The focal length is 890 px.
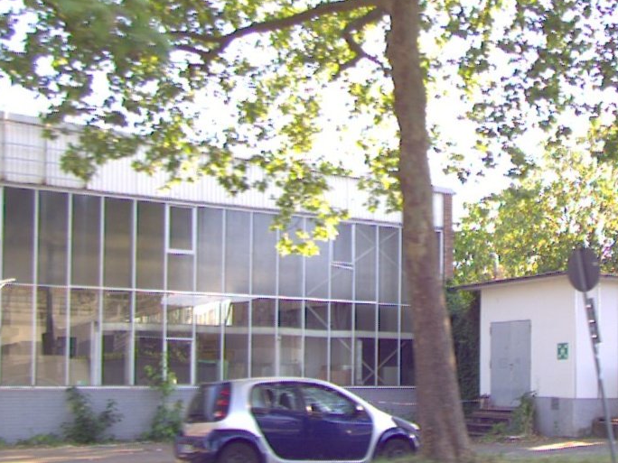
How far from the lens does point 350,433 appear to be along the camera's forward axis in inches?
429

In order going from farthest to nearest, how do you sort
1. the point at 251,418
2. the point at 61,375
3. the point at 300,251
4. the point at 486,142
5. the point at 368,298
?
the point at 368,298 > the point at 300,251 > the point at 61,375 > the point at 486,142 > the point at 251,418

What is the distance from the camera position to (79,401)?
23.4 m

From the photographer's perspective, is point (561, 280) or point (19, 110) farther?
point (19, 110)

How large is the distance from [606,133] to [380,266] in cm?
1955

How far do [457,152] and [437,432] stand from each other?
6.26 metres

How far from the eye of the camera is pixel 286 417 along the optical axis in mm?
12279

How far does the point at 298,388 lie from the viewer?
12376 mm

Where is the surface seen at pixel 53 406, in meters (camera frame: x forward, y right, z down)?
(23.43, -6.56, 4.38)

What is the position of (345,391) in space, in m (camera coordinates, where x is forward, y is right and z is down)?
(12.79, 0.53, 2.24)

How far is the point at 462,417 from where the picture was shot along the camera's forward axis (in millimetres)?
11149

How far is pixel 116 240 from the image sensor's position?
24.6m

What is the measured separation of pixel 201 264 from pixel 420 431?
15303 millimetres

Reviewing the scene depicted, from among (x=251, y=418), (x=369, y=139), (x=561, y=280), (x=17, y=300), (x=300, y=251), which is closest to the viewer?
(x=251, y=418)

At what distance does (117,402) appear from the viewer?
79.2ft

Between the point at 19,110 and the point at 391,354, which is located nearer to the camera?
the point at 19,110

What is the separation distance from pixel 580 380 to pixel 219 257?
35.0 feet

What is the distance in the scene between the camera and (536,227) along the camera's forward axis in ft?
143

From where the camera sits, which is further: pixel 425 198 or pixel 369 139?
pixel 369 139

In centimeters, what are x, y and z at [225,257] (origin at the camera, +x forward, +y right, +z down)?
(2588, -234, 76)

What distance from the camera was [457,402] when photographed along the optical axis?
37.0ft

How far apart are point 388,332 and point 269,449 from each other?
2241 cm

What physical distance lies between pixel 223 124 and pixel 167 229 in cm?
938
